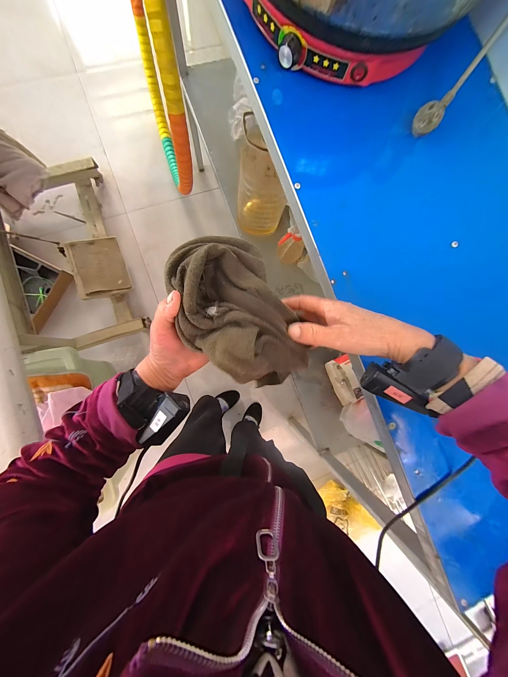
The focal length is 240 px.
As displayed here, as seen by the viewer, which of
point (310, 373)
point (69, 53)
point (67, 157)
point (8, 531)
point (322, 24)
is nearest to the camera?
point (8, 531)

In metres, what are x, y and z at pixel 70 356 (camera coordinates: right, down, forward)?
(-0.638, 0.061, 0.816)

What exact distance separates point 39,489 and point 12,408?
0.227 m

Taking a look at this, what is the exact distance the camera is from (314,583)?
17.2 cm

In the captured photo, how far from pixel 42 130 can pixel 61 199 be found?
286 mm

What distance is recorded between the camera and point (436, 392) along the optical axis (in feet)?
0.716

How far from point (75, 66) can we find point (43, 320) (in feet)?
4.582

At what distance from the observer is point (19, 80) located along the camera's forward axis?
113.0cm

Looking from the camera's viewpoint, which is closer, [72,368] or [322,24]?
[322,24]

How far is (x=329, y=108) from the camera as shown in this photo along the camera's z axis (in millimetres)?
472

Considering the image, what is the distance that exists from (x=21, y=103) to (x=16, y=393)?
1.546 m

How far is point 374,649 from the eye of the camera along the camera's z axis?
147 mm

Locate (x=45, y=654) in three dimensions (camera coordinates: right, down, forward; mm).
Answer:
(-105, 159, 119)

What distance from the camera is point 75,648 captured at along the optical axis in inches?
4.81

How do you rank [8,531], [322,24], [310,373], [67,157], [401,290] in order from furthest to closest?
[67,157], [310,373], [401,290], [322,24], [8,531]

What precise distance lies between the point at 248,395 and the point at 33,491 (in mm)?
991

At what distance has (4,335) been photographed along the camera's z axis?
0.394 metres

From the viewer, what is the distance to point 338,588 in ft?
0.567

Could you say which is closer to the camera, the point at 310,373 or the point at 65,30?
the point at 310,373

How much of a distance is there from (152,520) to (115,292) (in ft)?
3.879

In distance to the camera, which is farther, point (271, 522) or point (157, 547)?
point (271, 522)

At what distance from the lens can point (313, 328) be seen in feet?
0.809

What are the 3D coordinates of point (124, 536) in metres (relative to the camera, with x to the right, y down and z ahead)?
(-0.101, 0.154, 0.183)
